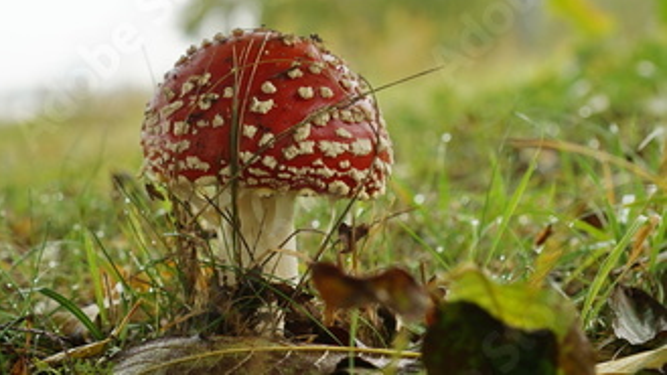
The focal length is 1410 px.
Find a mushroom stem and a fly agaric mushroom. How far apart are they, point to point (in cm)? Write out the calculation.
Mushroom stem: at (260, 232), depth ≈ 57.6 cm
Fly agaric mushroom: at (264, 138), depth ≈ 54.8 cm
Difference in the image plane ≈ 4.0 cm
Depth difference = 57.6 - 54.8 = 2.8 cm
Total distance = √(difference in the image plane² + depth difference²) = √(4.0² + 2.8²) = 4.9 cm
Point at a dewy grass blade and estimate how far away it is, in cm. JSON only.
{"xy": [73, 311], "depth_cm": 54.2}
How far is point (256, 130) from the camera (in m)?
0.550
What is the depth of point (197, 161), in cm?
55.3
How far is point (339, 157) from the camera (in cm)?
55.7
